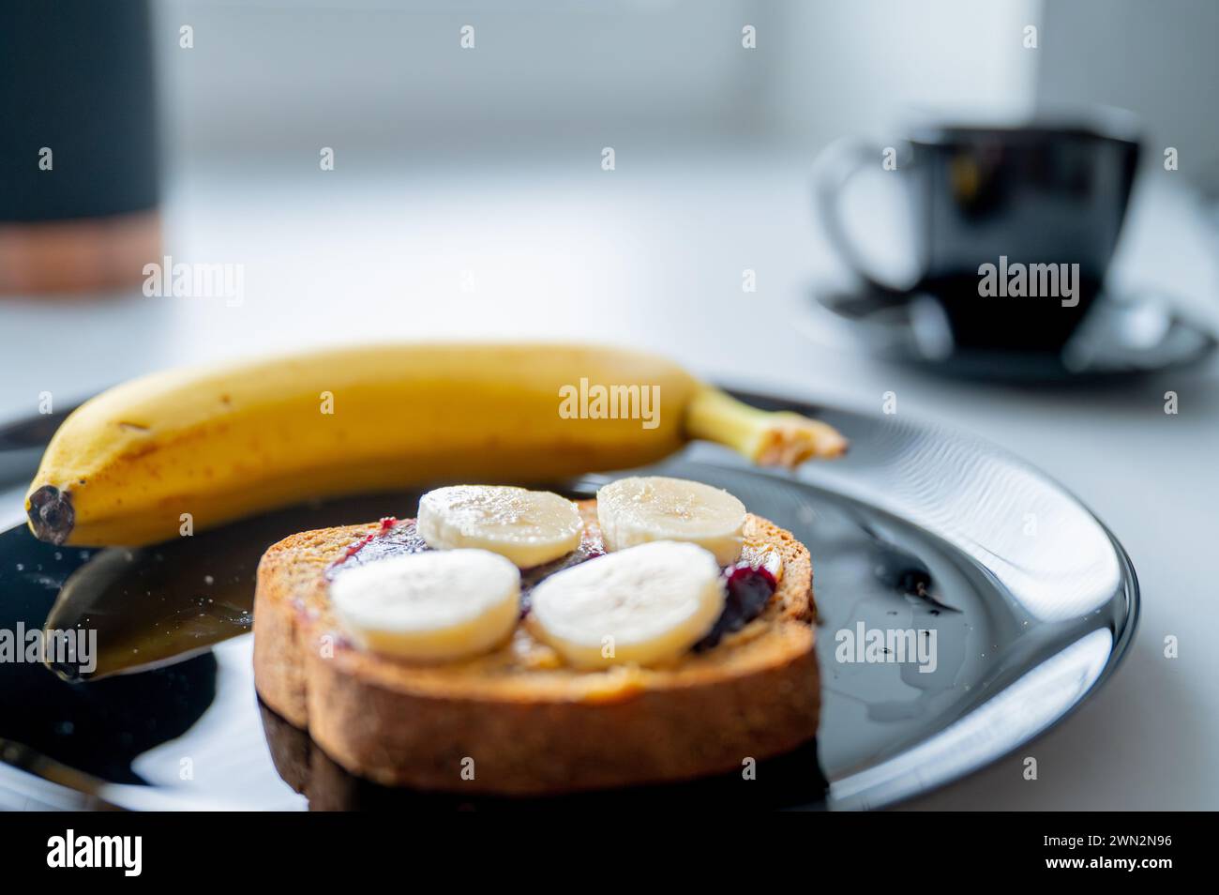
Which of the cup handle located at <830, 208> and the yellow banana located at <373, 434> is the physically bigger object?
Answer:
The yellow banana.
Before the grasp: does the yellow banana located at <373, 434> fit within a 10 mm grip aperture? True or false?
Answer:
False
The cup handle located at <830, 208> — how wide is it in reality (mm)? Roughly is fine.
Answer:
I'd put it at 25 mm.
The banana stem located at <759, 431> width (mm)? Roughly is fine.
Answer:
Roughly 13 mm.
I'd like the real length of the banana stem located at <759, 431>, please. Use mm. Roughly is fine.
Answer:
I'd say 39 mm.
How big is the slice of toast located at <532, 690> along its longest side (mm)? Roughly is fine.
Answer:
101 mm.
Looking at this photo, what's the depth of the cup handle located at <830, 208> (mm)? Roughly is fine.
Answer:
About 580 mm from the camera.
